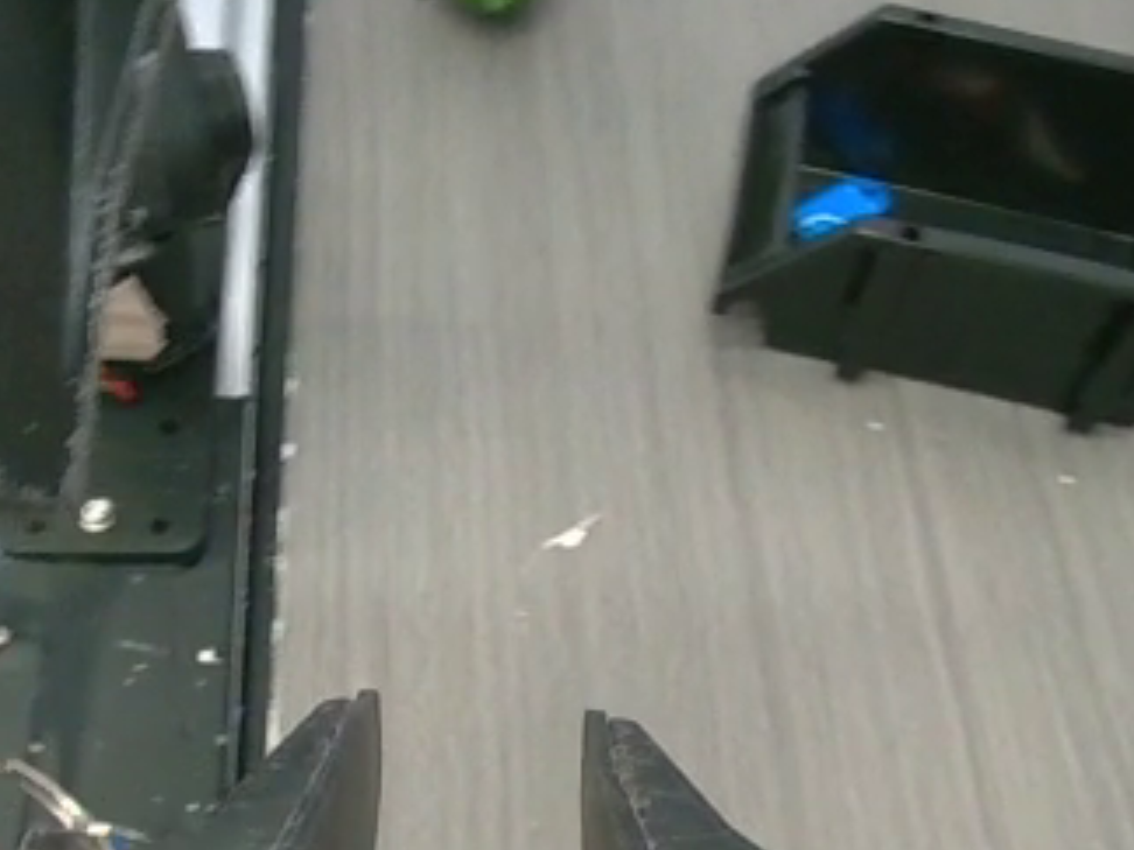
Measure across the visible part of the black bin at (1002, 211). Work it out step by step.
Real span ≈ 13.1 cm
Edge pixels: (972, 388), (1047, 40)
Span in pixels = √((1047 - 972)² + (388 - 40)²) = 356 px
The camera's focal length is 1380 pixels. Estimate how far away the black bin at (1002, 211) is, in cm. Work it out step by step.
Distance from the camera = focal length · real span / span in pixels = 1380 · 13.1 / 356 = 50.8 cm
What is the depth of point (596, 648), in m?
0.45
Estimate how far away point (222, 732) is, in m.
0.43
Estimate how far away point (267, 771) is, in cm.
12.1
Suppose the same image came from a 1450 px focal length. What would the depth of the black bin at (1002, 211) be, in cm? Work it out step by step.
Distance from the camera = focal length · real span / span in pixels = 1450 · 13.1 / 356 = 53.4 cm
